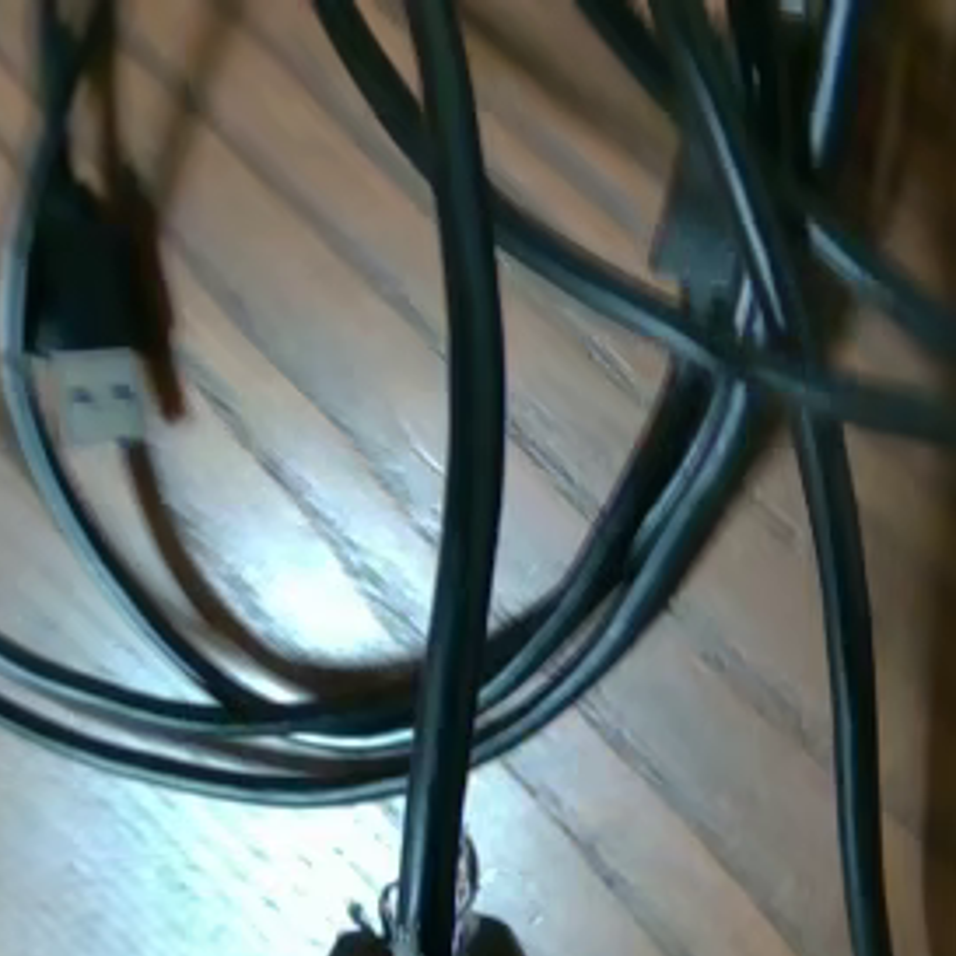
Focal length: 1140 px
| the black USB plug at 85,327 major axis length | 34 mm |
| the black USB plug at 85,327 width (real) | 17 mm |
